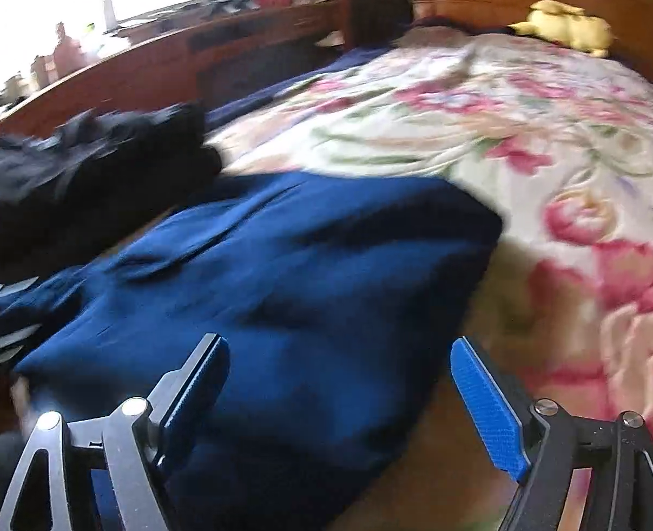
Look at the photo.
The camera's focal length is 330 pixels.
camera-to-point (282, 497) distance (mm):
119
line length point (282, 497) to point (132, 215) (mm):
402
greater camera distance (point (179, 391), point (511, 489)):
point (511, 489)
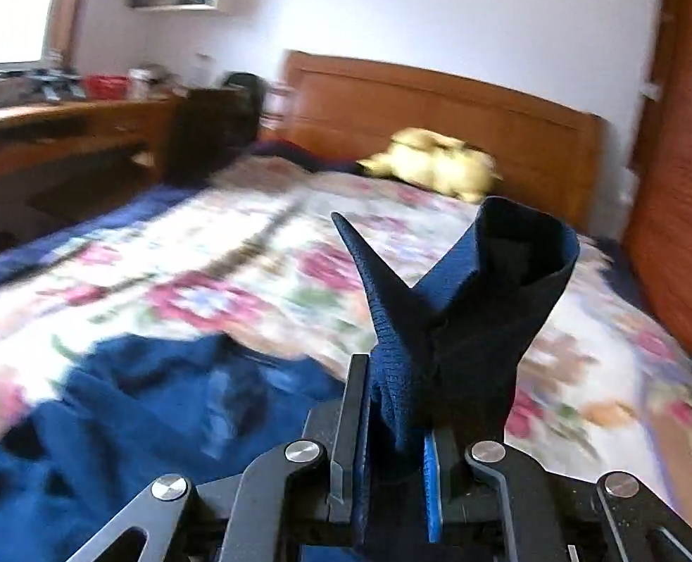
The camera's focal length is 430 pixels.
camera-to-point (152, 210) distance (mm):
1009
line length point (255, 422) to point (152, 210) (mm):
734
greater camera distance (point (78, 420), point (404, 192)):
point (404, 192)
